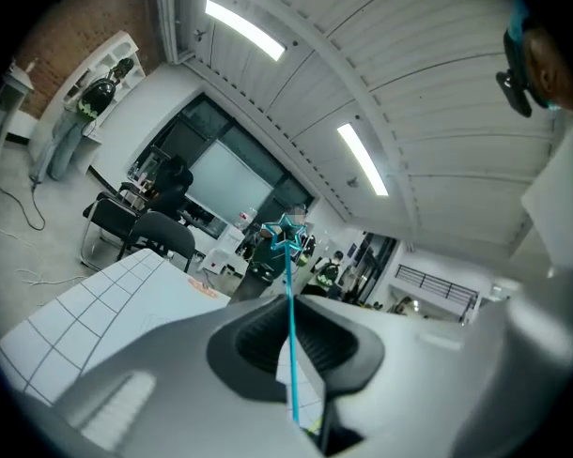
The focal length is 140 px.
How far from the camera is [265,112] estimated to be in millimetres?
2178

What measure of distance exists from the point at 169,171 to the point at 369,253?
6.13 meters

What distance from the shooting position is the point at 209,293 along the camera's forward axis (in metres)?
0.46

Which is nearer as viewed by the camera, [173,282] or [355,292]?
[173,282]

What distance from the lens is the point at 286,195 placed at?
3.29 m

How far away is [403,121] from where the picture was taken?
102.8 centimetres

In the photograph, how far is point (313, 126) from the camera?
6.354 ft

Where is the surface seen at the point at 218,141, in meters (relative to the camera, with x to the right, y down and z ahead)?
(-1.361, -1.738, 2.380)

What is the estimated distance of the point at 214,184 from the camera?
8.354ft

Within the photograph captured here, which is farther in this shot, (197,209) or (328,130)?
(197,209)

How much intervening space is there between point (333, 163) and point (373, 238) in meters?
3.90

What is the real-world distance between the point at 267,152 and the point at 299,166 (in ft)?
2.60

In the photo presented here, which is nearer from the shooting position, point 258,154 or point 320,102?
point 320,102

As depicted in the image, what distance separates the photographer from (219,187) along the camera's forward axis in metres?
2.60

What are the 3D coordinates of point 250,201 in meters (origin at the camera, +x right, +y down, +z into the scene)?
(-0.772, -0.590, 2.935)

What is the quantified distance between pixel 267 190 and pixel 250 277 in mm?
2838

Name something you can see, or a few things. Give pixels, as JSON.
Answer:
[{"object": "teal star stick", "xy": [291, 342]}]

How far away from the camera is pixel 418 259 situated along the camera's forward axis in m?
5.13
